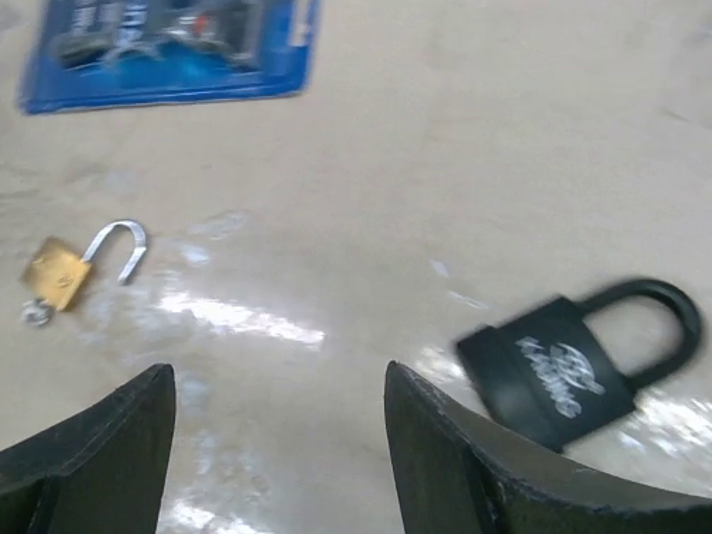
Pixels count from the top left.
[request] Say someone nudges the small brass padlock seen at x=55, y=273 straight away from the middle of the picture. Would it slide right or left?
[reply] Left
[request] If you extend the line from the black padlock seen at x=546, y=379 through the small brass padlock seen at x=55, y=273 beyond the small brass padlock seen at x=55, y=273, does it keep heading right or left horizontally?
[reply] Left
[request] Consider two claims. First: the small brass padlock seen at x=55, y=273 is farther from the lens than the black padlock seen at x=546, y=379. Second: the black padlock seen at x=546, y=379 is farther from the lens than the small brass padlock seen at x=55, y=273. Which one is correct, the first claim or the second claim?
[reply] The first claim
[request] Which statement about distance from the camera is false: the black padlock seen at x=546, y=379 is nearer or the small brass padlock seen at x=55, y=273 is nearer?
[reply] The small brass padlock is nearer
